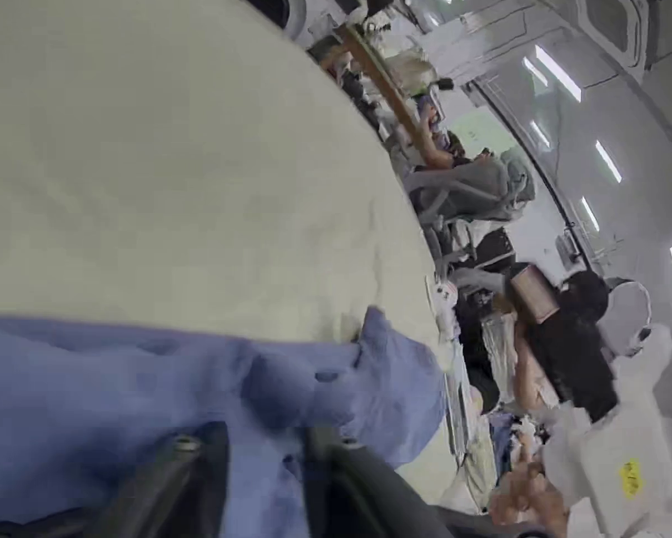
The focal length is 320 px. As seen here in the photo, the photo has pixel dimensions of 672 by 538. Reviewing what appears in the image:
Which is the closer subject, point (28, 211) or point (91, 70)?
point (28, 211)

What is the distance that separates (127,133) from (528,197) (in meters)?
1.52

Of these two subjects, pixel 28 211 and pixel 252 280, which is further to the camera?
pixel 252 280

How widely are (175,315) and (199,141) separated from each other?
0.14 metres

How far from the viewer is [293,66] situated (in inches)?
23.20

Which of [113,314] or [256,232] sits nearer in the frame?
[113,314]

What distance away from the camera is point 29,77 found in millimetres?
95

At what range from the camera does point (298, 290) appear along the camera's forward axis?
25.2 cm

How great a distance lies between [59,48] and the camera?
11.5 centimetres

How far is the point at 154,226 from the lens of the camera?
0.489ft

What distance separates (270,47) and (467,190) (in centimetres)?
109.0

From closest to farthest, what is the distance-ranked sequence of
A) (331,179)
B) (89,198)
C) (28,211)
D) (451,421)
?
(28,211) → (89,198) → (331,179) → (451,421)

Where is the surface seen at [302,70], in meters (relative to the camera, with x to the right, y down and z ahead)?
(-0.054, -0.450, 0.633)

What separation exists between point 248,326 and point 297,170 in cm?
21.1

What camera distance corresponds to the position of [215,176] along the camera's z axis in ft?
0.70

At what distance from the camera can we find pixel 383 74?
1248 mm

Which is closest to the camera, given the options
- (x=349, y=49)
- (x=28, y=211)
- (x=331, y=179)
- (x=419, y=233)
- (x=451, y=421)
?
(x=28, y=211)

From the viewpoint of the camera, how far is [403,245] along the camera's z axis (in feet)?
2.18

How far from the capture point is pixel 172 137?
0.18 meters

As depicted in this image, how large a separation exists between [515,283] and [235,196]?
22.4 centimetres

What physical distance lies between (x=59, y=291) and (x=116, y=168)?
7.9 centimetres

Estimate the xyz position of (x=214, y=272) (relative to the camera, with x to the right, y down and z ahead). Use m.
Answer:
(-0.071, 0.002, 0.178)

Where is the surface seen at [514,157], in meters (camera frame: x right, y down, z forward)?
(0.799, -0.476, 1.218)
